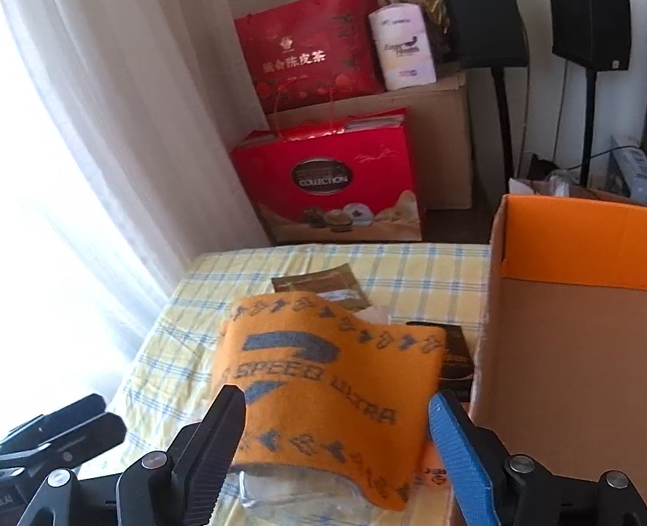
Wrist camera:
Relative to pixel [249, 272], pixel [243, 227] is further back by 16.1 centimetres.
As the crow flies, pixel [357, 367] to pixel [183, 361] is 23.2 centimetres.
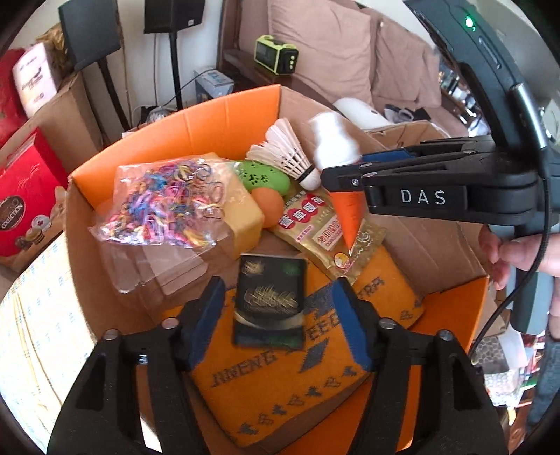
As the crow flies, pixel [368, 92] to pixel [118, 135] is 103.5 centimetres.
